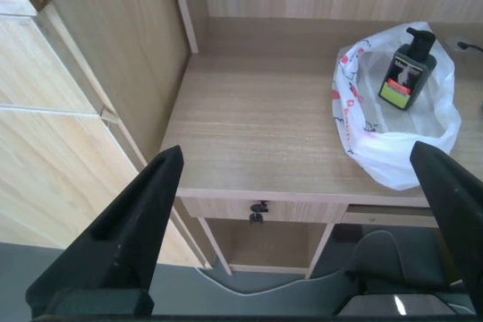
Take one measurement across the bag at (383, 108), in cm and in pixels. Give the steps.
Real size ≈ 20.3 cm
Endpoints: (333, 115), (452, 100)
Apparent size = √((452 − 333)² + (115 − 100)²) = 120 px
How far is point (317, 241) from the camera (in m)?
0.762
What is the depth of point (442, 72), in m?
0.539
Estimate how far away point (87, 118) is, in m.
0.397
